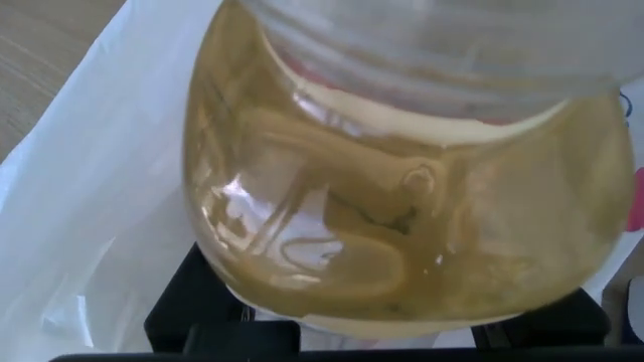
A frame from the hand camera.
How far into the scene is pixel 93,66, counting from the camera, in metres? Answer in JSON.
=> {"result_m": 0.215}
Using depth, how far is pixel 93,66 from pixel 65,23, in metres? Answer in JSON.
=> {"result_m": 0.062}
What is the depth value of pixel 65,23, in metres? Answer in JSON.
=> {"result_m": 0.241}
